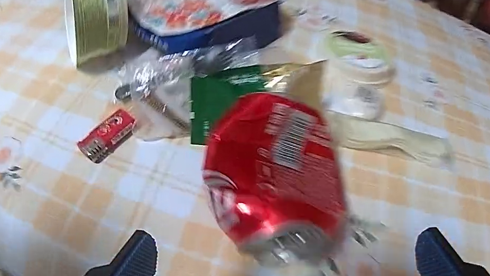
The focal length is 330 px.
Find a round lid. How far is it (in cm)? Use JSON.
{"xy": [356, 55], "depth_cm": 33.0}
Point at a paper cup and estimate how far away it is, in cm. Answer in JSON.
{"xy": [95, 5], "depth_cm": 22.9}
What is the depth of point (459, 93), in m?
0.364
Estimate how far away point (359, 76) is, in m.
0.317
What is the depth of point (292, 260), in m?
0.201
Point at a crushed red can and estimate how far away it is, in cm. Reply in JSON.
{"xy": [271, 172], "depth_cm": 19.2}
